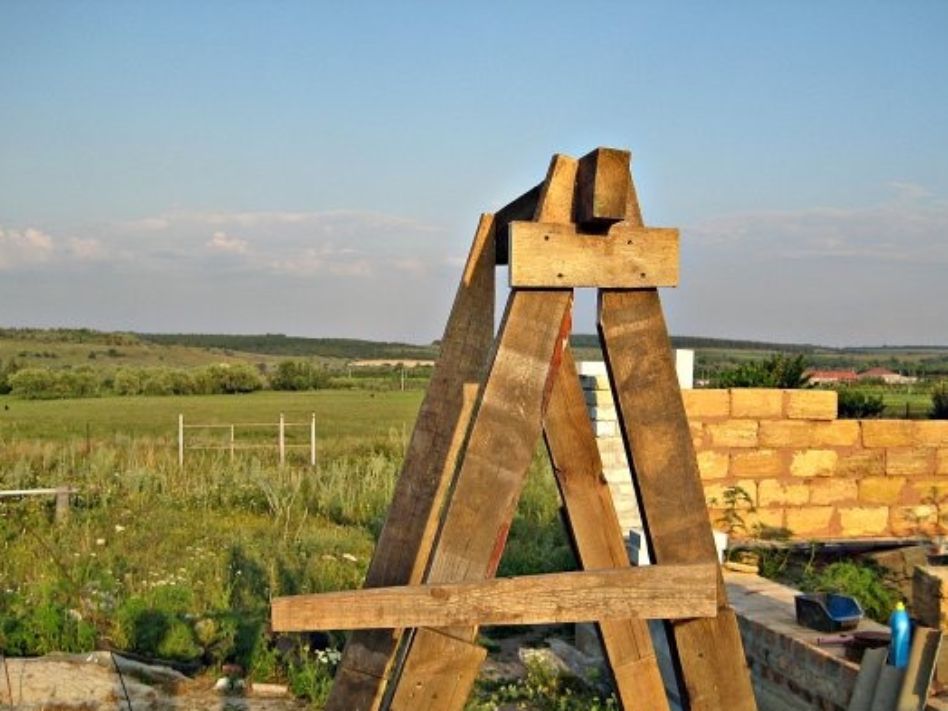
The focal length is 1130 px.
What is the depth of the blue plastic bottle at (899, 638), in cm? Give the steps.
Edges: (901, 601), (900, 668)
Real size ≈ 27.9 cm
Size in pixels = sqrt((901 - 900)^2 + (668 - 601)^2) = 67 px
Depth = focal length * real size / size in pixels = 1130 * 27.9 / 67 = 470.6 cm
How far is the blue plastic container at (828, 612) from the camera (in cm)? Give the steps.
Edges: (794, 612), (863, 612)
Real size ≈ 35.4 cm
Size in pixels = 863 - 794 = 69 px
Depth = focal length * real size / size in pixels = 1130 * 35.4 / 69 = 579.7 cm
